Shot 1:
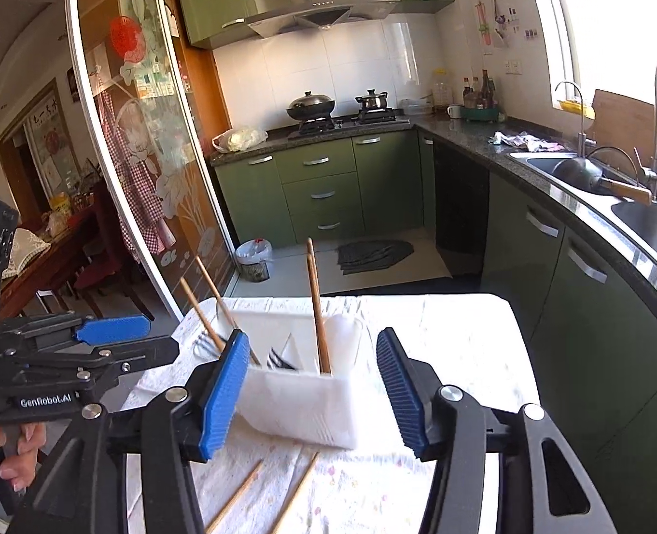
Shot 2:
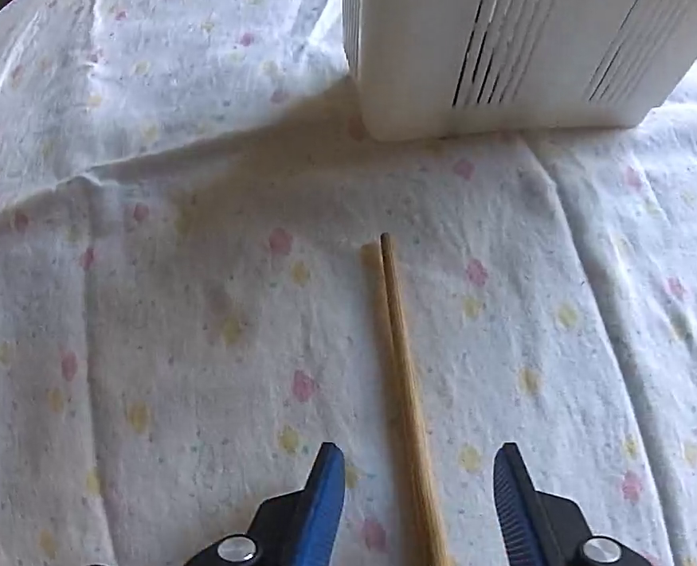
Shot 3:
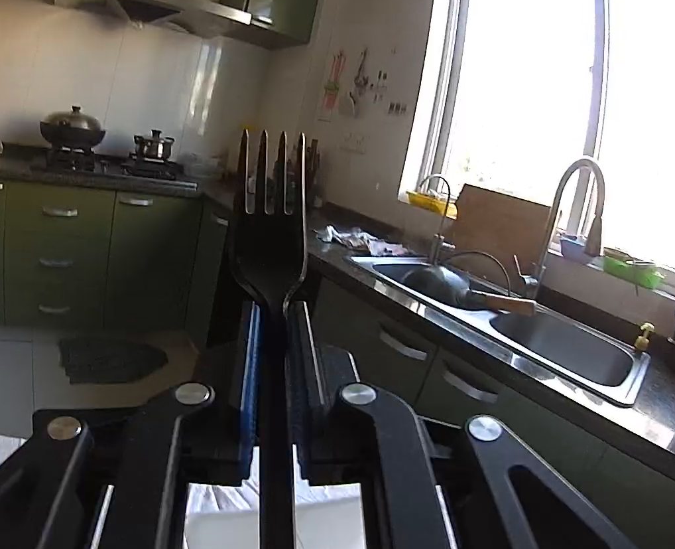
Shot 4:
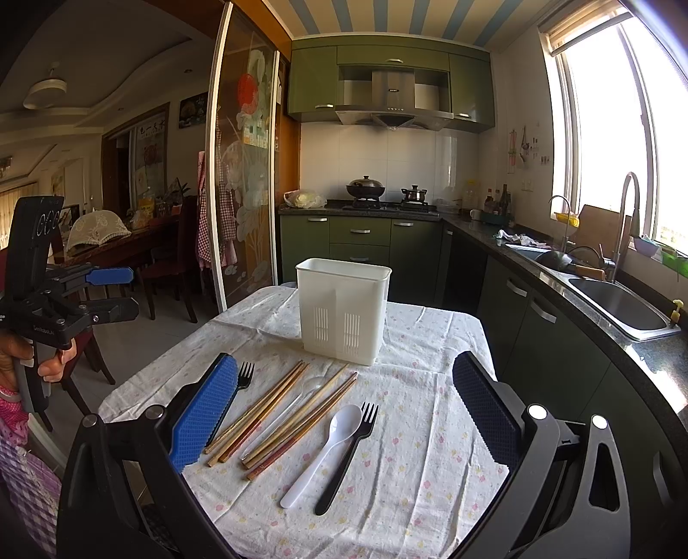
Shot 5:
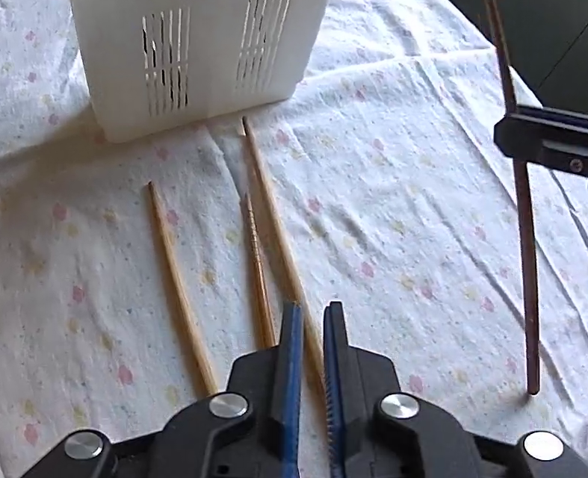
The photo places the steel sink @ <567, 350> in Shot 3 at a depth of 931mm.
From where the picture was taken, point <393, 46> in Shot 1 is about 1699mm away.
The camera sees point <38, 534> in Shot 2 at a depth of 125mm.
